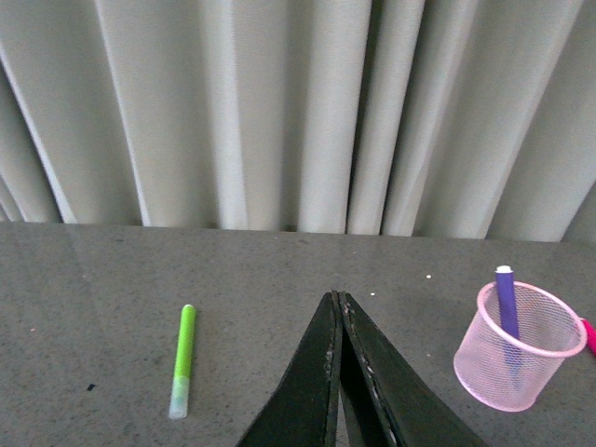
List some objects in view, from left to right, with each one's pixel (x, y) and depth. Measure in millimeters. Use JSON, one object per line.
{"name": "green marker", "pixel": [180, 390], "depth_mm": 349}
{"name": "gray curtain", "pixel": [446, 118], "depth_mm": 525}
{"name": "purple marker", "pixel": [504, 275], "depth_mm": 357}
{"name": "pink mesh cup", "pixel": [506, 372], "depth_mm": 336}

